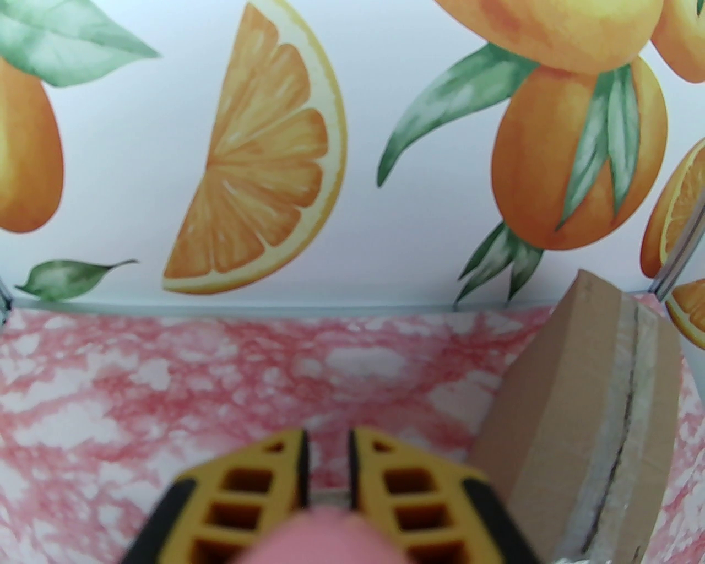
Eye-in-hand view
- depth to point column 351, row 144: 31.2 cm
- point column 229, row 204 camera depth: 35.5 cm
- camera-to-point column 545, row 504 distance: 13.0 cm
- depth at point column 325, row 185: 34.2 cm
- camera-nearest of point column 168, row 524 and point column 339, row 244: point column 168, row 524
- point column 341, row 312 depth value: 44.2 cm
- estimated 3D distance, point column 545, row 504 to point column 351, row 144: 30.8 cm
